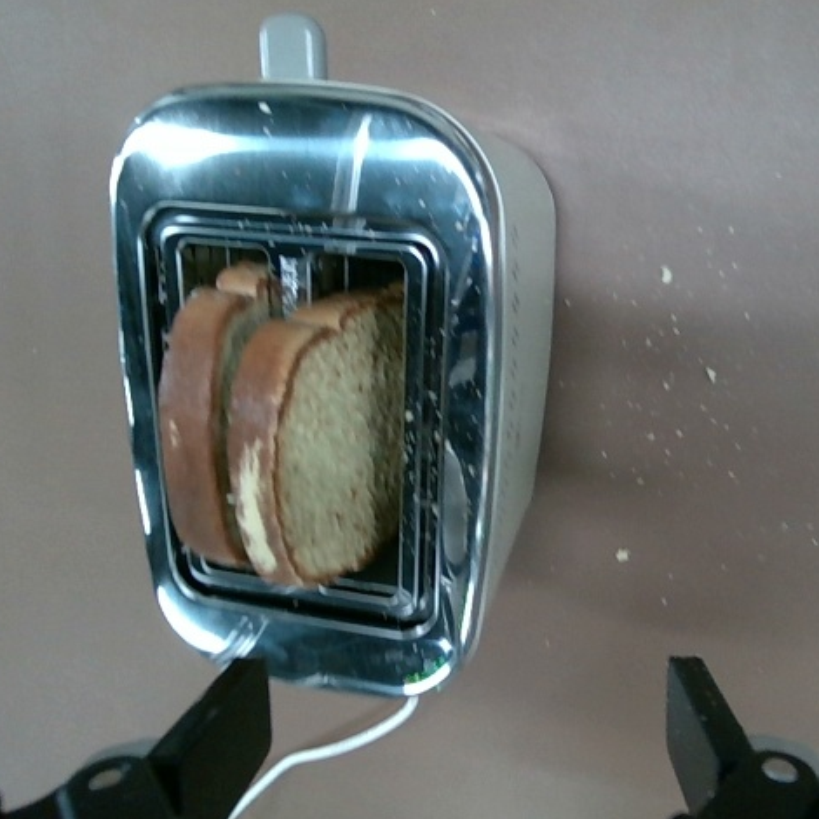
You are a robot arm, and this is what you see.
Figure out the distance from the fingertips to the toaster @ (338, 185). Answer: 16.1 centimetres.
Should the jaws be shifted right to match up with the bread slice @ (316, 433)? (Y/N) Answer: N.
Please tell me the depth of the bread slice @ (316, 433) as seen from the camera. Answer: 23.3 centimetres.
